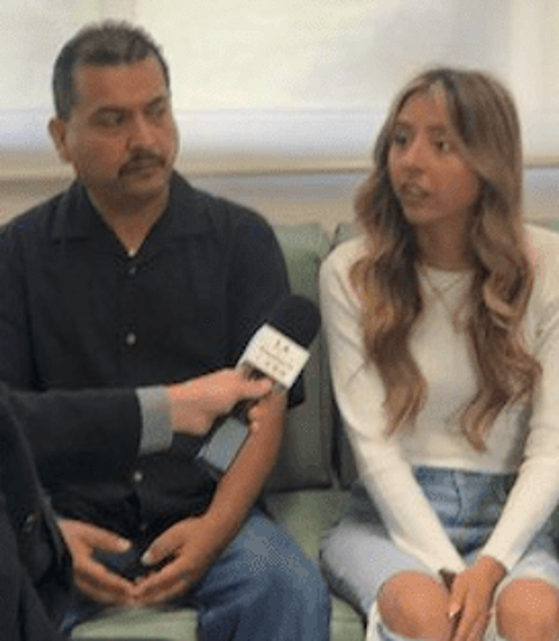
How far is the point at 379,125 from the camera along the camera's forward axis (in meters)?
4.47

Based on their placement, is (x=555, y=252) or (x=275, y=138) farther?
(x=275, y=138)

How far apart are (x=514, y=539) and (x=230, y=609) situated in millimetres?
422

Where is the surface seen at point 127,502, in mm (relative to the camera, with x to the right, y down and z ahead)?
(-224, 270, 3521)

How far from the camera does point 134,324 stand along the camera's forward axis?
353 centimetres

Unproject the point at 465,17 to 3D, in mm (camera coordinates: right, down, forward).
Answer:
(344, -559, 4423)

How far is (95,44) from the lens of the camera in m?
3.51

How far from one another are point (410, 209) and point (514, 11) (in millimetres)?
1082

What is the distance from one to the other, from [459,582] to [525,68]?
4.72 feet

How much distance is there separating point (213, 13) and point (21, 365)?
1069 mm

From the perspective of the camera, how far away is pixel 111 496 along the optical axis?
3522 mm

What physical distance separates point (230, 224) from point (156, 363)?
0.25m

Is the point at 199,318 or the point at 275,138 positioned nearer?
the point at 199,318

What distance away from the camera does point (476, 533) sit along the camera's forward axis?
11.4ft

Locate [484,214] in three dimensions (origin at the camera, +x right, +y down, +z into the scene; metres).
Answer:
(0.30, -0.15, 3.46)

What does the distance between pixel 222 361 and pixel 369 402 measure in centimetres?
24

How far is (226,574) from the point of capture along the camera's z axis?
132 inches

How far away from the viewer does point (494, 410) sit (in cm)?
346

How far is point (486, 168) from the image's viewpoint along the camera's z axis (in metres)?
3.44

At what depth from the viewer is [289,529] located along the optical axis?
373 cm

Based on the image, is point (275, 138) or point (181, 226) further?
point (275, 138)
